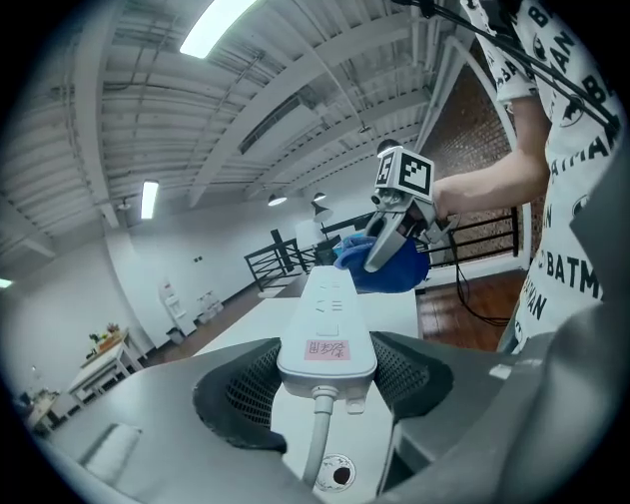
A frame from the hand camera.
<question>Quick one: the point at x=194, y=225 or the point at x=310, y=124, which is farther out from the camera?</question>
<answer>Seen from the camera, of the point at x=310, y=124 and the point at x=194, y=225 the further one is the point at x=194, y=225.</answer>
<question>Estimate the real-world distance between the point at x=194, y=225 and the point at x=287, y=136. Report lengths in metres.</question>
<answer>Taking depth into account, the point at x=194, y=225 and the point at x=287, y=136 are 3.03 m apart.</answer>
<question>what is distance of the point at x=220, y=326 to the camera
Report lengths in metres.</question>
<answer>The depth at the point at x=220, y=326 is 2.40 m.</answer>
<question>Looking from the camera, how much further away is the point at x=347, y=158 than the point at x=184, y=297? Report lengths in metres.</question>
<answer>From the camera, the point at x=347, y=158 is more distant than the point at x=184, y=297 by 1.63 m.</answer>
